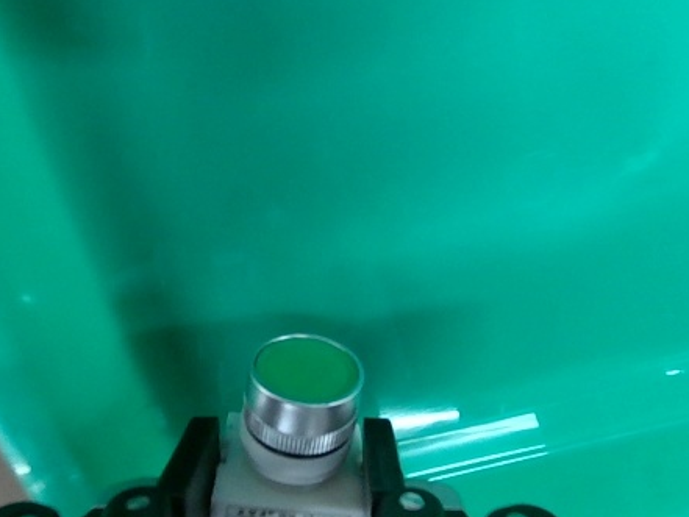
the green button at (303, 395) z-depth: 130 mm
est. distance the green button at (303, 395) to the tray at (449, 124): 70 mm
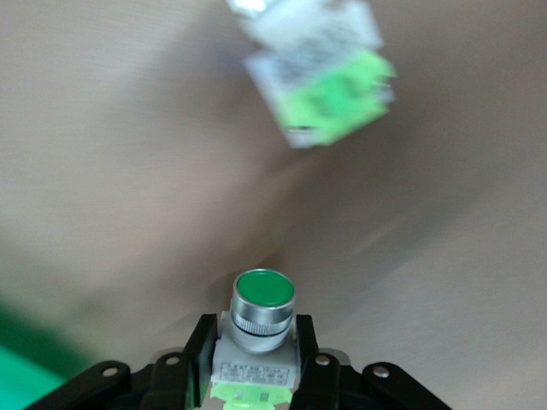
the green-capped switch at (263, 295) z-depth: 132 mm
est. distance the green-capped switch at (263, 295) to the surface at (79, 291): 95 mm
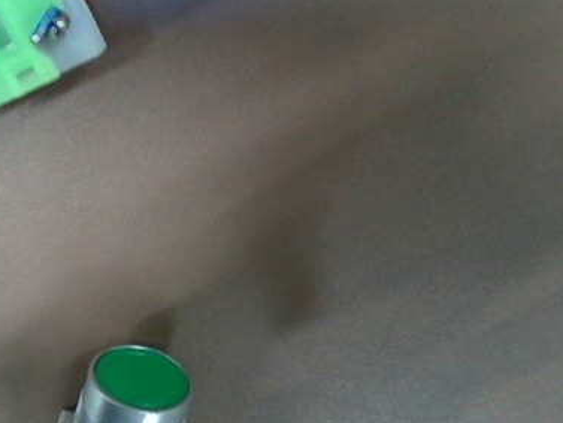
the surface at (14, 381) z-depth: 151 mm
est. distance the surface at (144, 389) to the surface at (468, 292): 91 mm
